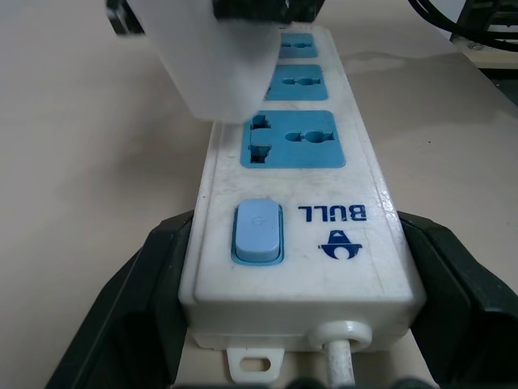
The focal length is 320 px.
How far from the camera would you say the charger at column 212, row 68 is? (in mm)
roughly 70mm

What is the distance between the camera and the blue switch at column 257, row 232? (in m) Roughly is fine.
roughly 0.08m

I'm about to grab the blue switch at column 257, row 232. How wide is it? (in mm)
roughly 12mm

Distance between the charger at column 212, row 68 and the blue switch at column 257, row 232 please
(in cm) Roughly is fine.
roughly 4cm

